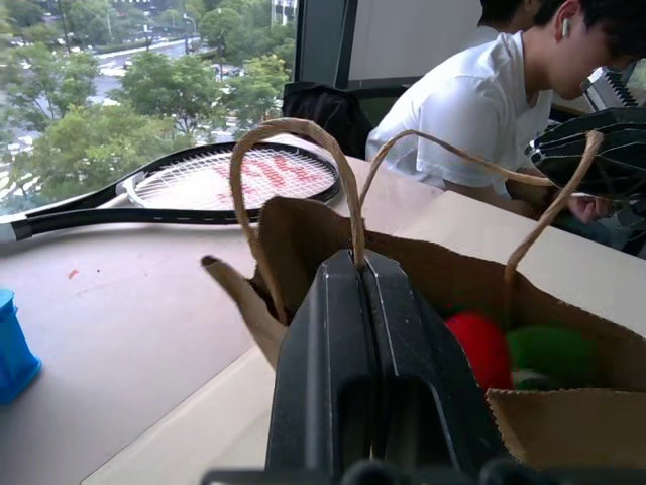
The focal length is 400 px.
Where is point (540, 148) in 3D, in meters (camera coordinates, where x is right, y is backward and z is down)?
(0.094, -0.172, -0.043)

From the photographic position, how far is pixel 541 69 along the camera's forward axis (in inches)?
30.28

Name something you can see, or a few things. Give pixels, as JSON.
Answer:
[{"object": "red chili toy", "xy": [483, 347]}, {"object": "green toy", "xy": [554, 352]}]

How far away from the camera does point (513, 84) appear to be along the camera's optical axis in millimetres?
776

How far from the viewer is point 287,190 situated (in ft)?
1.91

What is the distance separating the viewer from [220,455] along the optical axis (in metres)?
0.27

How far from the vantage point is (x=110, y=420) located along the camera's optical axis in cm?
28.4

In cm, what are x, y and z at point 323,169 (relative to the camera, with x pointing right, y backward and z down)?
(-0.3, -66.5, -12.7)

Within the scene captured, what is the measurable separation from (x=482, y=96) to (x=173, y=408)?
0.74 m

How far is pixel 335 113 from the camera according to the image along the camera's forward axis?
89.8cm

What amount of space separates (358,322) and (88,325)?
363 mm

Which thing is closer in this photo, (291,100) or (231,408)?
(231,408)

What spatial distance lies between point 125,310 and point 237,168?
1.042ft

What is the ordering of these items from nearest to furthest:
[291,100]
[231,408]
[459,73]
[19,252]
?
[231,408]
[19,252]
[459,73]
[291,100]

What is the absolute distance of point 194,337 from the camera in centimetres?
35.5

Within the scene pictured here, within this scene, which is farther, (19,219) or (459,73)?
(459,73)

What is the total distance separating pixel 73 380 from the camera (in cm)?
30.5

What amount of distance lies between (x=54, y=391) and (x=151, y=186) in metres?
0.32
